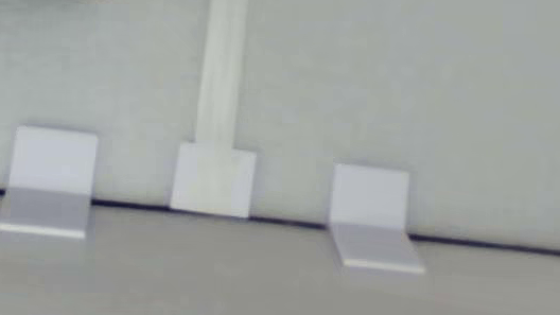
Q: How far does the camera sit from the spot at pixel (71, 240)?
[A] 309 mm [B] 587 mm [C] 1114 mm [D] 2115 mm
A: B
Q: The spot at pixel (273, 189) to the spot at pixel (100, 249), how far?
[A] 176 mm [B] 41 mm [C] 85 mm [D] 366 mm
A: A
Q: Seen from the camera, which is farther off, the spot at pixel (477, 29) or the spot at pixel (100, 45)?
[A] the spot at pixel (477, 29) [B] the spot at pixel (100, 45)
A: A
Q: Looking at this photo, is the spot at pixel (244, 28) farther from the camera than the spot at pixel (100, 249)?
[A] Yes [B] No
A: A
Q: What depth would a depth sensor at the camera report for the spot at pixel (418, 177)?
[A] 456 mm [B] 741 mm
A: B
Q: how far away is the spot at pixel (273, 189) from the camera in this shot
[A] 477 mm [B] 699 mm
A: B
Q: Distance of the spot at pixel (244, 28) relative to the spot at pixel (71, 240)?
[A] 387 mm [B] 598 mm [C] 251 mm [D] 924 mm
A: C
